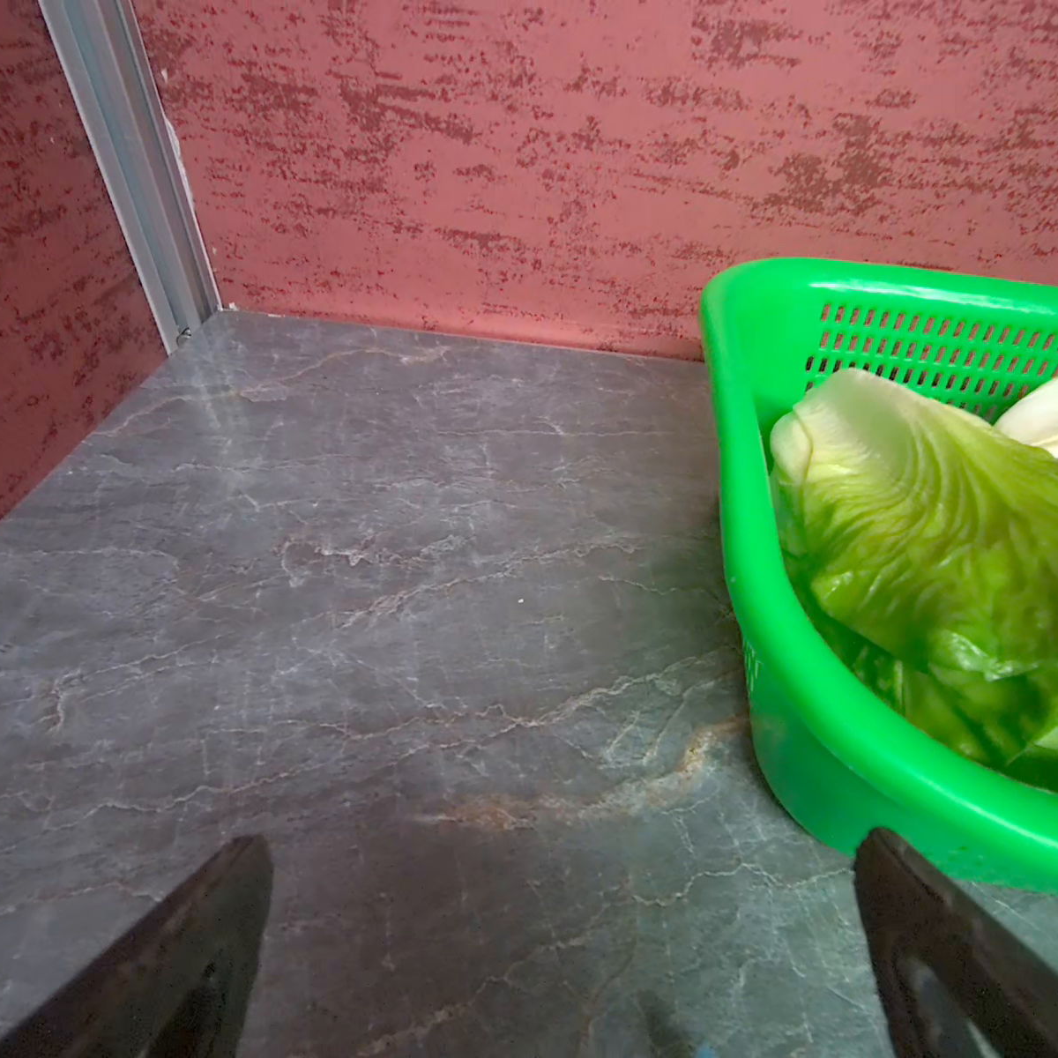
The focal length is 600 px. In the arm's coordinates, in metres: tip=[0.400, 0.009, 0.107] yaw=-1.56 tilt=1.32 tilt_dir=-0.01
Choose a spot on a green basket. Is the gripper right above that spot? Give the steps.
Green basket: at (969, 339)
Spot straight below the gripper: (529, 1015)
Error right in the picture: about 0.205 m
Error up in the picture: about 0.240 m
Picture right, in the arm's axes = (cos(yaw), sin(yaw)) = (cos(-1.56), sin(-1.56)) = (0.011, -1.000)
Picture up, in the arm's axes = (-sin(yaw), cos(yaw)) = (1.000, 0.011)
Move = error right * picture right + error up * picture up = 0.205 * (0.011, -1.000) + 0.240 * (1.000, 0.011) = (0.242, -0.202) m
Goal = tip + move = (0.400, 0.009) + (0.242, -0.202) = (0.642, -0.193) m
Length of the move = sqrt(0.242^2 + (-0.202)^2) = 0.315 m
Lined up (within 0.02 m)? 0.315 >= 0.02, so no
